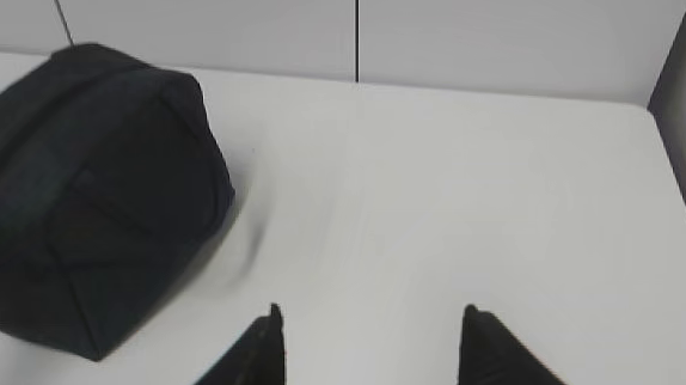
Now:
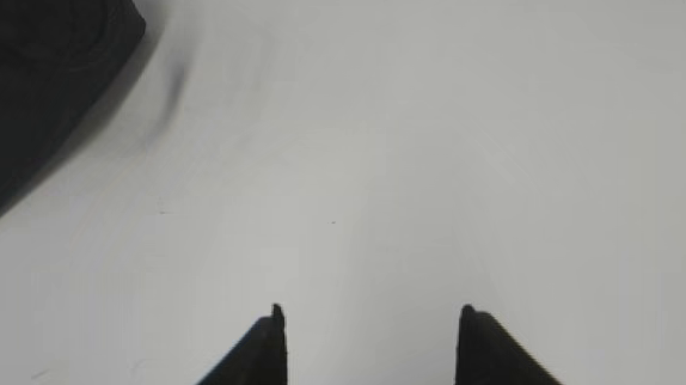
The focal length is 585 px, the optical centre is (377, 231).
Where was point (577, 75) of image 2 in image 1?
[574, 235]
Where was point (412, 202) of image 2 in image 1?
[435, 340]
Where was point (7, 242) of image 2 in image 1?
[127, 364]
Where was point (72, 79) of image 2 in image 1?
[185, 243]
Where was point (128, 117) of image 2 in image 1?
[219, 266]
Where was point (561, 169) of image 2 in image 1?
[557, 314]
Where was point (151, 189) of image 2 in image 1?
[234, 324]
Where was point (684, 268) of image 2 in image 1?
out of view
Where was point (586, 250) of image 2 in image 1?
out of view
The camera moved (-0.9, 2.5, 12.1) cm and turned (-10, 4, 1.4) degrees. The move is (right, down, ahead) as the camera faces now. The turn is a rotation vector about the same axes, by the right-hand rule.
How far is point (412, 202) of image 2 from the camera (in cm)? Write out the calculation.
In image 1: (435, 340)
Lens distortion: small
Corrected for the turn = (435, 340) rotated by (10, -4, -1.4) degrees = (395, 235)
Shift in y = 235 − 202 = 33 px
Pixels from centre = 235 − 231 = 4 px
Depth = (focal length × move down − pixels from centre × move ahead) ÷ shift = (585 × 2.5 − 4 × 12.1) ÷ 33 = (1462.5 − 48.4) ÷ 33 = 1414.1 ÷ 33 = 42.9 cm
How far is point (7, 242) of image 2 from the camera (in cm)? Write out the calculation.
In image 1: (127, 364)
Lens distortion: small
Corrected for the turn = (127, 364) rotated by (10, -4, -1.4) degrees = (86, 269)
Shift in x = 86 − 7 = 79 px
Pixels from centre = 86 − 377 = -291 px
Depth = (focal length × move right − pixels from centre × move ahead) ÷ shift = (585 × (-0.9) − (-291) × 12.1) ÷ 79 = (-526.5 − (-3521.1)) ÷ 79 = 2994.6 ÷ 79 = 37.9 cm
